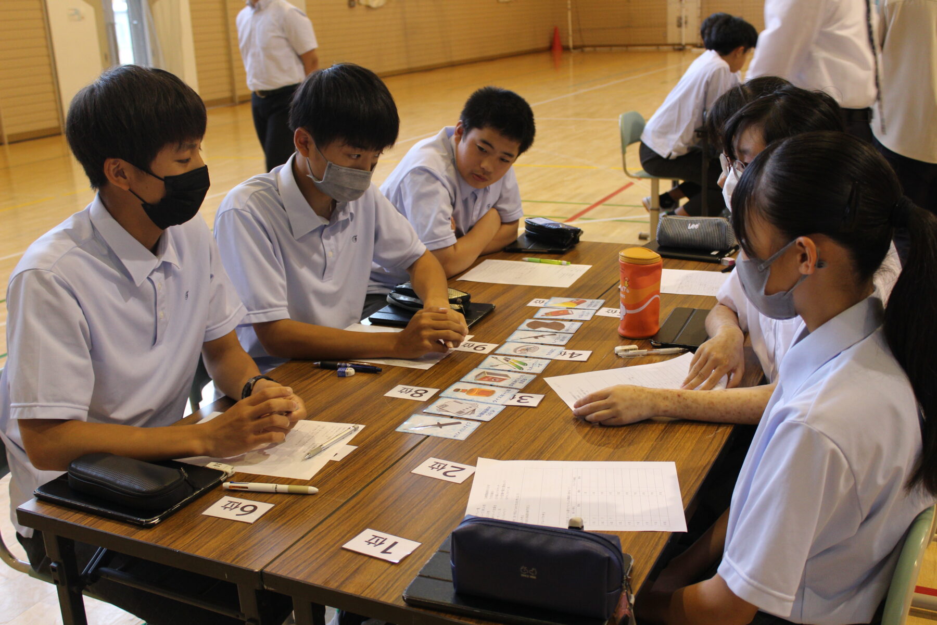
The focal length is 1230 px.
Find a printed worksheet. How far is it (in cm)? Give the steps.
Location: (580, 494)
Edges: (471, 488), (681, 501)
Apparent size = √((681 - 471)² + (501 - 488)²) = 210 px
Physical size ≈ 27.7 cm
Depth = focal length · physical size / apparent size = 1230 · 27.7 / 210 = 162.2 cm
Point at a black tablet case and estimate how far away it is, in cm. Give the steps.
Location: (127, 513)
Edges: (37, 498), (219, 483)
Apparent size = √((219 - 37)² + (498 - 483)²) = 183 px
Physical size ≈ 24.2 cm
Depth = focal length · physical size / apparent size = 1230 · 24.2 / 183 = 162.7 cm
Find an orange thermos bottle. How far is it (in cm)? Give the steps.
Location: (640, 292)
Edges: (640, 247), (640, 337)
Apparent size = 337 - 247 = 90 px
Physical size ≈ 15.4 cm
Depth = focal length · physical size / apparent size = 1230 · 15.4 / 90 = 210.5 cm
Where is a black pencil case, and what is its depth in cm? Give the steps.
Location: (129, 480)
Edges: (68, 471), (193, 492)
Apparent size = √((193 - 68)² + (492 - 471)²) = 127 px
Physical size ≈ 16.6 cm
Depth = focal length · physical size / apparent size = 1230 · 16.6 / 127 = 160.8 cm
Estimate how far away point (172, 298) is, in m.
1.93
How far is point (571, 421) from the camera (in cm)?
182.4
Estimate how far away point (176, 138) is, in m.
1.84
